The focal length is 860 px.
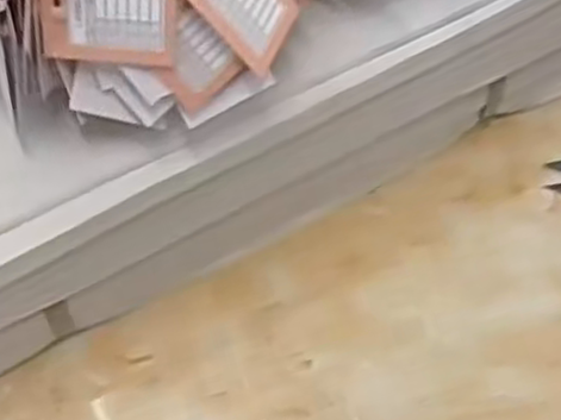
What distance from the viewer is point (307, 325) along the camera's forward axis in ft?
1.485

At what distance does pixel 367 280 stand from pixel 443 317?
45 millimetres

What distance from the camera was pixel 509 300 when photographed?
46.4 cm

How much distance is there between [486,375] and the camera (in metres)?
0.444

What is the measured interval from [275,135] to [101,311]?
12.4 cm

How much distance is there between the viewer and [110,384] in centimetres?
42.8

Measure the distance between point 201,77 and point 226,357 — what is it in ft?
0.529

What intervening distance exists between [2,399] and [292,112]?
202 mm

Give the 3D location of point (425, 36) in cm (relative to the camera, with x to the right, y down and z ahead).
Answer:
(6.7, -8.0, 41.4)

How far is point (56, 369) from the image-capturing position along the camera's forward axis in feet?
1.412

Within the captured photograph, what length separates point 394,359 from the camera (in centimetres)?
44.6

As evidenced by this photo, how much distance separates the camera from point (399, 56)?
0.414m

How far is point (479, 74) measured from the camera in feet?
1.532

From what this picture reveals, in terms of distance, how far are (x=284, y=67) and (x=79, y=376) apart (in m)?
0.185

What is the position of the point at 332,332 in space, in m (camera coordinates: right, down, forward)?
(0.027, 0.065, 0.452)

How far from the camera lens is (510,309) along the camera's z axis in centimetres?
46.1

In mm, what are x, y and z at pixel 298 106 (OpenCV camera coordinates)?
(8, -46, 397)

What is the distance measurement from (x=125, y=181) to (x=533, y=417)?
235 mm
